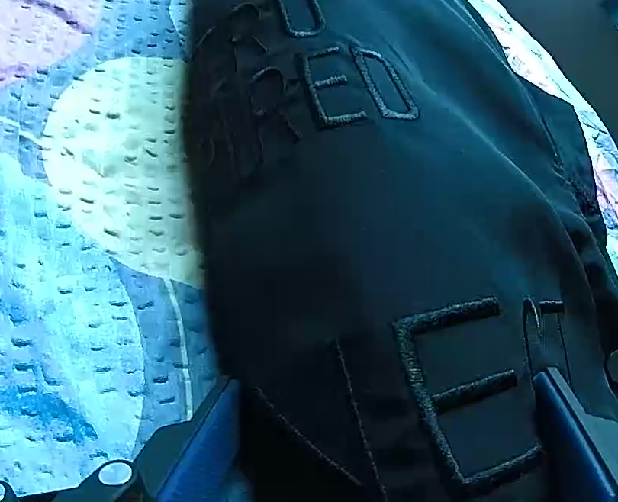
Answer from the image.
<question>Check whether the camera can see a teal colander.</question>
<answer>no</answer>
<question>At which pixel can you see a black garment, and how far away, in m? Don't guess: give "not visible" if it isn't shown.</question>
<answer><389, 191>, 0.109 metres</answer>
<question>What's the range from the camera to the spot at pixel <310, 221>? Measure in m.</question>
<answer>0.110 metres</answer>
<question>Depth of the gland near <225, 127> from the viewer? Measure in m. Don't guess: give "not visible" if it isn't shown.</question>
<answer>not visible</answer>
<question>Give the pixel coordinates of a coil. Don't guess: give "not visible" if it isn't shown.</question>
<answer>not visible</answer>
